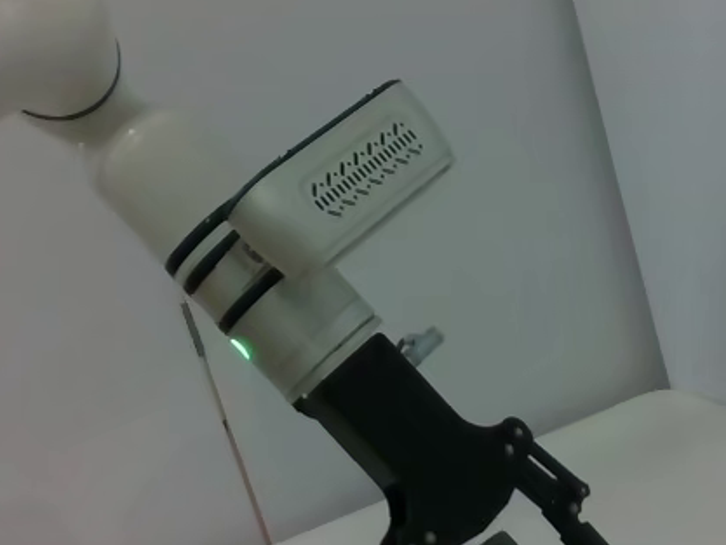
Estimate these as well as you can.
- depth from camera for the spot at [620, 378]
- 908 mm, roughly.
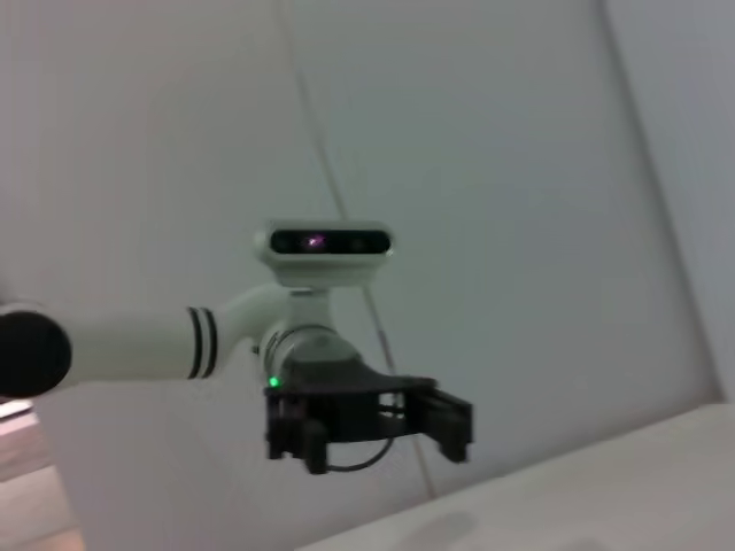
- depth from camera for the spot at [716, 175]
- 729 mm, roughly.
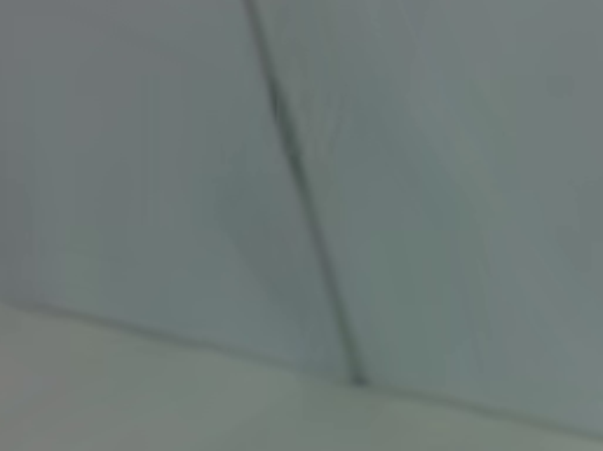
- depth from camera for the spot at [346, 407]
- 674 mm, roughly.
